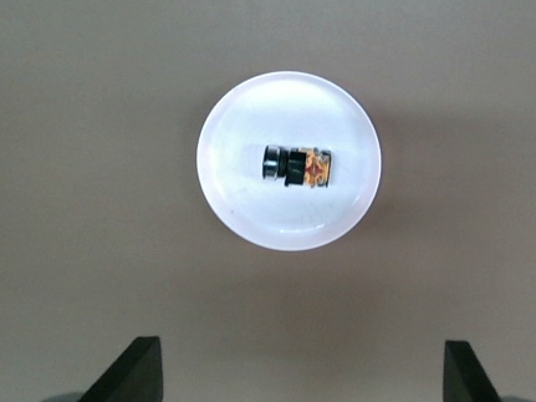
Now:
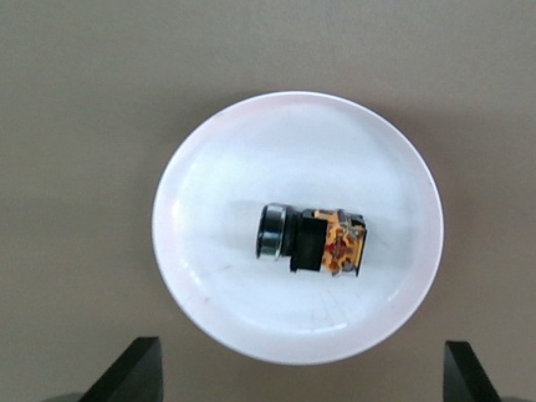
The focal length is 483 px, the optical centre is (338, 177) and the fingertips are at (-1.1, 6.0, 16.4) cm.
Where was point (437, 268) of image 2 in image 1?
[379, 181]
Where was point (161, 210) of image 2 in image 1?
[201, 153]
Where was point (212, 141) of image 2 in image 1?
[231, 106]
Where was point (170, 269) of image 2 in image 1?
[209, 191]
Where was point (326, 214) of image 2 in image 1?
[306, 150]
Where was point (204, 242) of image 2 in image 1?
[229, 173]
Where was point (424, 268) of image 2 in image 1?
[372, 183]
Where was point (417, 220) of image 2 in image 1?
[366, 153]
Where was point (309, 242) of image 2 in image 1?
[295, 166]
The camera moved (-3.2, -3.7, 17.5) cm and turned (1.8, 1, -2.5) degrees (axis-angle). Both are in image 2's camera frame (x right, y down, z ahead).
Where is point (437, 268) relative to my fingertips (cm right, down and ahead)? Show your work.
In image 1: (379, 181)
Lens distortion: small
With the camera's turn undone = (379, 181) rotated by (-1.8, -1, 2.5) degrees = (370, 198)
Parallax in y = 198 − 268 = -70 px
Pixels from centre = 198 − 177 = 21 px
Depth = (focal length × move down − pixels from centre × move ahead) / parallax = (483 × (-3.7) − 21 × 17.5) / (-70) = (-1787.1 − 367.5) / (-70) = -2154.6 / (-70) = 30.8 cm
Right of the camera = (x − centre x) × depth / focal length = (437 − 338) × 30.8 / 483 = 6.3 cm
Down from the camera = (y − centre y) × depth / focal length = (268 − 177) × 30.8 / 483 = 5.8 cm
Offset = (right, down, depth) − fingertips = (6.3, 5.8, 30.8) − (-1.1, 6.0, 16.4) = (7.4, -0.2, 14.4) cm
Would closing now pinch that exact spot? no
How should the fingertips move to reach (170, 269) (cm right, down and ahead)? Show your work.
In image 1: (209, 191)
Lens distortion: small
With the camera's turn undone = (209, 191) rotated by (-1.8, -1, 2.5) degrees = (199, 200)
Parallax in y = 200 − 269 = -69 px
Pixels from centre = 200 − 177 = 23 px
Depth = (focal length × move down − pixels from centre × move ahead) / parallax = (483 × (-3.7) − 23 × 17.5) / (-69) = (-1787.1 − 402.5) / (-69) = -2189.6 / (-69) = 31.7 cm
Right of the camera = (x − centre x) × depth / focal length = (170 − 338) × 31.7 / 483 = -11.0 cm
Down from the camera = (y − centre y) × depth / focal length = (269 − 177) × 31.7 / 483 = 6.0 cm
Offset = (right, down, depth) − fingertips = (-11.0, 6.0, 31.7) − (-1.1, 6.0, 16.4) = (-9.9, 0.0, 15.3) cm
Would closing now pinch that exact spot? no
